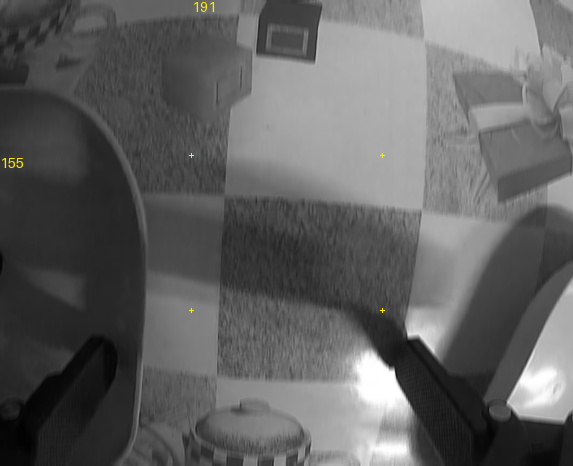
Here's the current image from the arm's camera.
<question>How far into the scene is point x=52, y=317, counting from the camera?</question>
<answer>10.0 centimetres.</answer>
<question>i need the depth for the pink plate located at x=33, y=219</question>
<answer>9.2 centimetres.</answer>
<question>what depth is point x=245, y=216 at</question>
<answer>10.2 centimetres.</answer>
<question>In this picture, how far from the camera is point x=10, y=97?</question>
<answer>8.2 centimetres.</answer>
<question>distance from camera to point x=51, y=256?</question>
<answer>9.6 centimetres.</answer>
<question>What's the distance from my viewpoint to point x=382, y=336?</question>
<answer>10.9 centimetres.</answer>
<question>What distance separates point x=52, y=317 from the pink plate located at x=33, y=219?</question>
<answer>3.8 centimetres.</answer>
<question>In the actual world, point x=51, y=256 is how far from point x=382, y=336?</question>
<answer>11.9 centimetres.</answer>
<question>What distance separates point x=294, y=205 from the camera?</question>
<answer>10.3 centimetres.</answer>
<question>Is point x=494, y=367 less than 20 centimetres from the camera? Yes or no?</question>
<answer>Yes.</answer>
